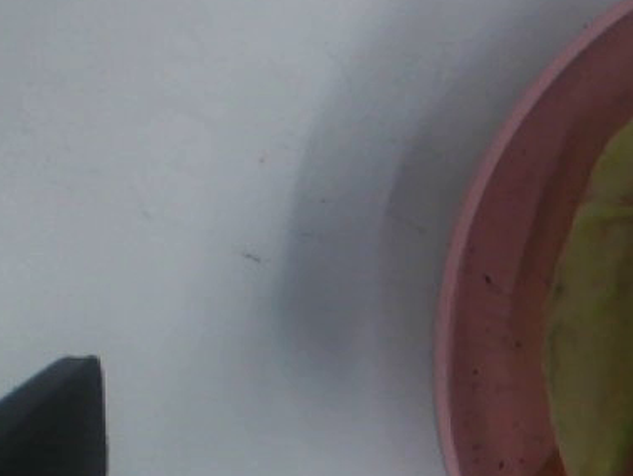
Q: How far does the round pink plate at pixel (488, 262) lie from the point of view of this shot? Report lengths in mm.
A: 220 mm
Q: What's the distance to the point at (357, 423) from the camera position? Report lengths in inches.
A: 9.1 in
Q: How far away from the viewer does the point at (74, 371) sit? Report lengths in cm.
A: 11.2 cm
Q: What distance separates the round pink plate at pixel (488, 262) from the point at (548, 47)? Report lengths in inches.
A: 2.4 in
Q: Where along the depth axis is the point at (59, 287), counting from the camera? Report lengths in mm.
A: 221 mm
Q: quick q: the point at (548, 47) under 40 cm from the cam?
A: yes
